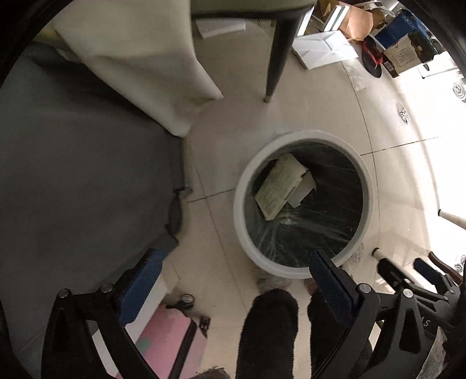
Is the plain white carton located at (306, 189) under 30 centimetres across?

Yes

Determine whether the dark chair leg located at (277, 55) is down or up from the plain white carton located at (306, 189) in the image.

up

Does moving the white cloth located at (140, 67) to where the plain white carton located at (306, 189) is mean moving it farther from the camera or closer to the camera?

farther

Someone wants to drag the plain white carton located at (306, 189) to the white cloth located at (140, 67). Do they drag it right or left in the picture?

left

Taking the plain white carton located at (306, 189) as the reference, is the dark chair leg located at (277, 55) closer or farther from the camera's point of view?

closer

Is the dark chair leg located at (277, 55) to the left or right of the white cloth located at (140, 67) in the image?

right

